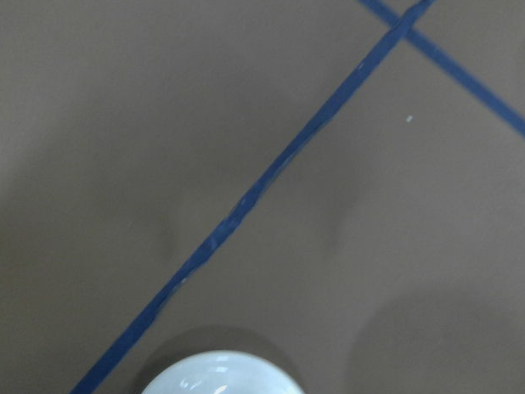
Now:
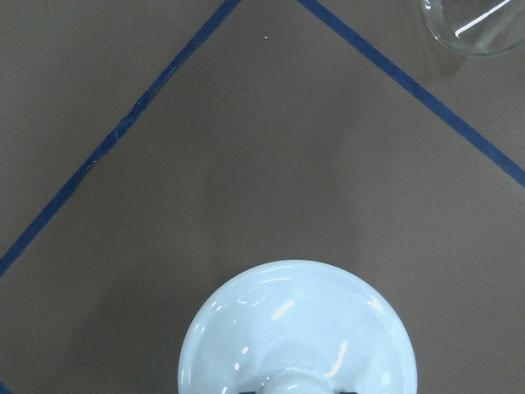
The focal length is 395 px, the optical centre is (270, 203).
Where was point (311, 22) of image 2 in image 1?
[465, 101]
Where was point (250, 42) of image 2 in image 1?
[389, 124]
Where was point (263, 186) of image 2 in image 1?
[410, 312]
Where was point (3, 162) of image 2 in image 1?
[52, 281]
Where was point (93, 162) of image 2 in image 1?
[182, 281]
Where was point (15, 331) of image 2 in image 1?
out of view
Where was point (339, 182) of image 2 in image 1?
[505, 306]
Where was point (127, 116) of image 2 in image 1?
[228, 219]
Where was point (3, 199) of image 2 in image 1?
[53, 332]
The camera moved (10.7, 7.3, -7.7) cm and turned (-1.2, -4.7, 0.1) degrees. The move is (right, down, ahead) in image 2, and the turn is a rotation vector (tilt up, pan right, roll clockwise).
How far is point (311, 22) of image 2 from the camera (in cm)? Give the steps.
In image 1: (465, 101)
Lens distortion: small
Without the rotation = (465, 101) rotated by (1.2, 4.7, -0.1) degrees = (508, 87)
Disparity in x = 508 - 311 = 197 px
Pixels from centre = 508 - 270 = 238 px
Depth = (focal length * move right - pixels from centre * move ahead) / disparity = (395 * 10.7 - 238 * (-7.7)) / 197 = (4226.5 - (-1832.6)) / 197 = 6059.1 / 197 = 30.8 cm
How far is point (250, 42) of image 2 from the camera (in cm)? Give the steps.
In image 1: (389, 124)
Lens distortion: small
Without the rotation = (389, 124) rotated by (1.2, 4.7, -0.1) degrees = (426, 113)
Disparity in x = 426 - 250 = 176 px
Pixels from centre = 426 - 270 = 156 px
Depth = (focal length * move right - pixels from centre * move ahead) / disparity = (395 * 10.7 - 156 * (-7.7)) / 176 = (4226.5 - (-1201.2)) / 176 = 5427.7 / 176 = 30.8 cm
